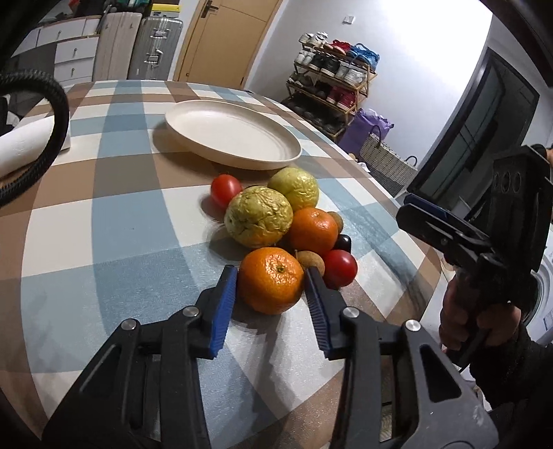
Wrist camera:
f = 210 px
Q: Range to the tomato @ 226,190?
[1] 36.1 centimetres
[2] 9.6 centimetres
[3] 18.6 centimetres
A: [3]
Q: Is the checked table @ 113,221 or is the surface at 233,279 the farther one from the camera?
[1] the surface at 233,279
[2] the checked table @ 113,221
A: [2]
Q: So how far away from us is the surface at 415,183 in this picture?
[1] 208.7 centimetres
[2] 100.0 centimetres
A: [1]
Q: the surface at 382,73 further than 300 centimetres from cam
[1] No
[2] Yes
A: [1]
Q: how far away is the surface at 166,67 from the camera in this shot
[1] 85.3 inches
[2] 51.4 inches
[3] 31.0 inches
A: [2]
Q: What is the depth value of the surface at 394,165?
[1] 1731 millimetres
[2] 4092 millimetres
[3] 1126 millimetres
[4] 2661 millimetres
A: [3]
